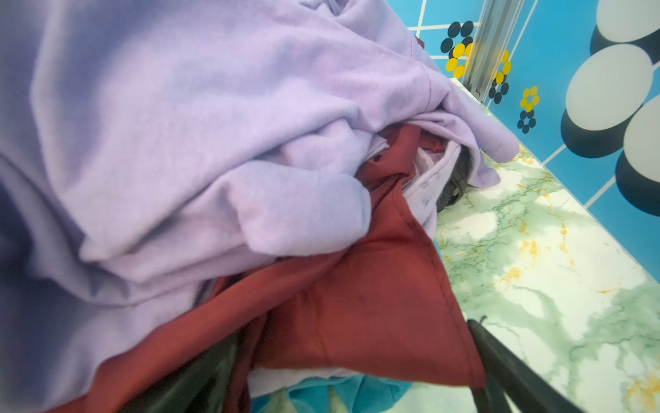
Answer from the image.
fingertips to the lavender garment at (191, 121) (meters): left 0.044; up 0.077; forward 0.008
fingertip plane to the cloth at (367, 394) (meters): 0.009
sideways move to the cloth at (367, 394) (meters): right 0.013
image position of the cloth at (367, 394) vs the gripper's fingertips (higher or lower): lower
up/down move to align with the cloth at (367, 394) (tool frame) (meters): down 0.065
